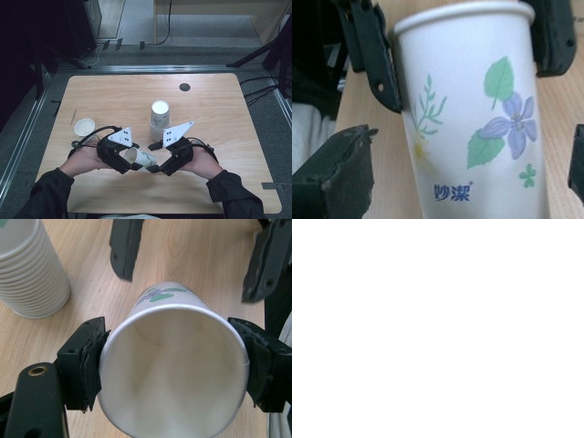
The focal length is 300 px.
<question>I need the actual distance from the spot at 339,68 to the cup at pixel 476,121, not the on-screen one.</question>
<answer>30.9 centimeters</answer>
<question>I need the actual distance from the spot at 353,88 to the spot at 525,28, not the on-screen one.</question>
<answer>24.5 centimeters</answer>
<question>I need the actual distance from the spot at 363,59 to the spot at 479,106, not the on-screen one.</question>
<answer>4.6 centimeters</answer>
<question>I need the actual distance from the spot at 331,107 to the spot at 346,196, not the on-screen one.</question>
<answer>29.1 centimeters</answer>
